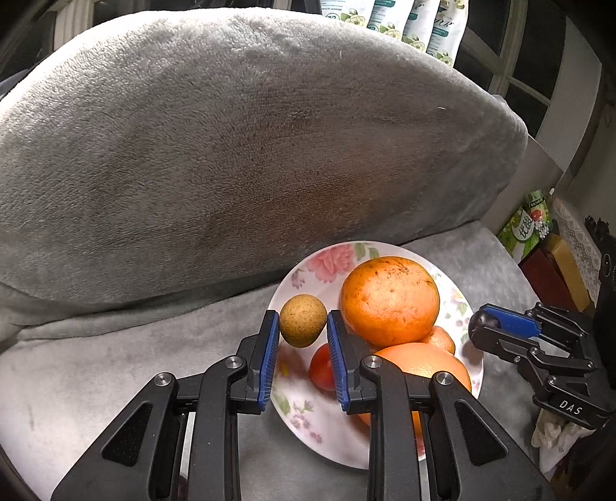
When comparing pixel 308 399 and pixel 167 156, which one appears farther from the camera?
pixel 308 399

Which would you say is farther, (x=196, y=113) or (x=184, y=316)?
(x=184, y=316)

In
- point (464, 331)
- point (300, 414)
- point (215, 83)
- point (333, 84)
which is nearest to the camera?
point (215, 83)

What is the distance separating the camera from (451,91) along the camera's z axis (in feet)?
0.374

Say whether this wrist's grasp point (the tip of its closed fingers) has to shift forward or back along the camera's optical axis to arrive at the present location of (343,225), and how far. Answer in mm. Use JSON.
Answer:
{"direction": "forward", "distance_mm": 44}

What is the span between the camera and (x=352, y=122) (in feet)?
0.349

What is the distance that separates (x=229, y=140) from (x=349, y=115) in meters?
0.061

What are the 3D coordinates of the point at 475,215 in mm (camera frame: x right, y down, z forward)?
(260, -61, 285)

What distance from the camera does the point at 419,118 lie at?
0.402 feet

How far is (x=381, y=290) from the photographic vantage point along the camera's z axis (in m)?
0.137

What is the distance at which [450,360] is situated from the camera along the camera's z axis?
105 mm

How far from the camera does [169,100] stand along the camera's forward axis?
0.062 m

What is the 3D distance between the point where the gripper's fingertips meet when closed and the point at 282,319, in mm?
17

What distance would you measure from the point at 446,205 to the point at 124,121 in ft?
0.934

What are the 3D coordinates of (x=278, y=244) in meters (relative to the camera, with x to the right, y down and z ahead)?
(-0.016, -0.008, 0.153)

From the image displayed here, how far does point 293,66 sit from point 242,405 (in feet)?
0.424

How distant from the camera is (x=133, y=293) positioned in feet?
0.426

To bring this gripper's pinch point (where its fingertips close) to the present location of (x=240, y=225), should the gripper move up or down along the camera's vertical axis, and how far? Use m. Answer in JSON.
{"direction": "up", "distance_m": 0.051}

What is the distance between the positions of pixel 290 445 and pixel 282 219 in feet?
0.480

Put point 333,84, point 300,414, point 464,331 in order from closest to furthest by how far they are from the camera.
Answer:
1. point 333,84
2. point 300,414
3. point 464,331

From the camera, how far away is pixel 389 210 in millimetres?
189

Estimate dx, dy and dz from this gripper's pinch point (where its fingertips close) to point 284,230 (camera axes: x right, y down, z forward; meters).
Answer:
(-0.011, -0.050, 0.013)

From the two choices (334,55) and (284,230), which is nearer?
(334,55)

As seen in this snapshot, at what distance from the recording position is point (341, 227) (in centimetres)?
17.5

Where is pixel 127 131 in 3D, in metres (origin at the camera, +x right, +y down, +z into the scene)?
(-0.066, -0.046, 0.061)

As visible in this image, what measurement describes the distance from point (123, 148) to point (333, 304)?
6.62 inches
